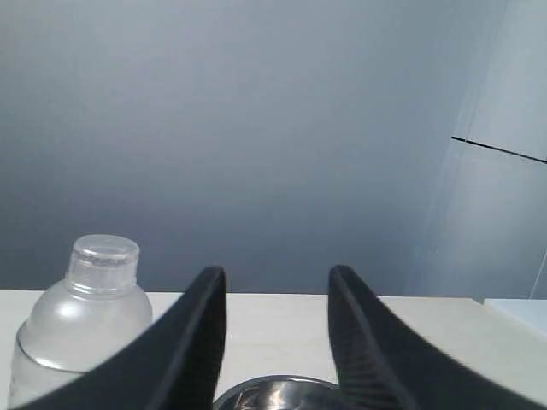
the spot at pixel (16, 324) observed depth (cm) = 54.7
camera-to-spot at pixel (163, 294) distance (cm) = 70.8
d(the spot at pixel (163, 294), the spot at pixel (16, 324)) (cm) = 21.8
